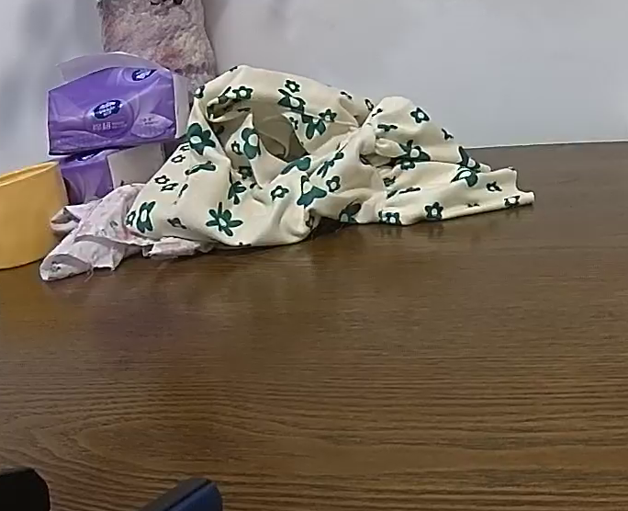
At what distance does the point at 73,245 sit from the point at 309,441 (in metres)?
0.338

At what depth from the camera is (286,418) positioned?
271 millimetres

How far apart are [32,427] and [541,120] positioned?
63.0 cm

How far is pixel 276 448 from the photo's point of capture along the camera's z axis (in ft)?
0.824

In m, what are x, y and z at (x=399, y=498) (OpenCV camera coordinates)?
(0.026, 0.078, 0.210)

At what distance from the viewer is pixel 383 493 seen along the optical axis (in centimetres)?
21.3

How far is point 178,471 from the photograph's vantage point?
24.8 centimetres

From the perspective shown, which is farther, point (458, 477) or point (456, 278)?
point (456, 278)

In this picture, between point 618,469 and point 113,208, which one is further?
point 113,208

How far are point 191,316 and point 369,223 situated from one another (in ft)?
0.577

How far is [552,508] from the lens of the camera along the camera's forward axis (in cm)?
18.8

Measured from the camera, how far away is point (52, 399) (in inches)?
12.76

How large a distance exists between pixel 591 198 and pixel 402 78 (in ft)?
1.139

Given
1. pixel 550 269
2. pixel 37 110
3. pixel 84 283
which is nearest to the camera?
pixel 550 269

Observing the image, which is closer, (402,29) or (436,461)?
(436,461)

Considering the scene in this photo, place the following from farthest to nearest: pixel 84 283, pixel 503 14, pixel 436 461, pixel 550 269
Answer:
1. pixel 503 14
2. pixel 84 283
3. pixel 550 269
4. pixel 436 461

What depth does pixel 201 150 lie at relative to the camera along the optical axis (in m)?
0.543

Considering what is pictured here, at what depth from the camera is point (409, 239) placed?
1.537ft

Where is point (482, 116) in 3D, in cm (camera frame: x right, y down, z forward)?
(18.8, -16.1, 76.0)

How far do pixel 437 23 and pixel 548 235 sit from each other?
40.6 centimetres

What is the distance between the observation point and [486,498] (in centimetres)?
20.1

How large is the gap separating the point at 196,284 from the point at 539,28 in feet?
1.610

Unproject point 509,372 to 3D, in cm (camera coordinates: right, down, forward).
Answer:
(8.0, 4.8, 27.2)
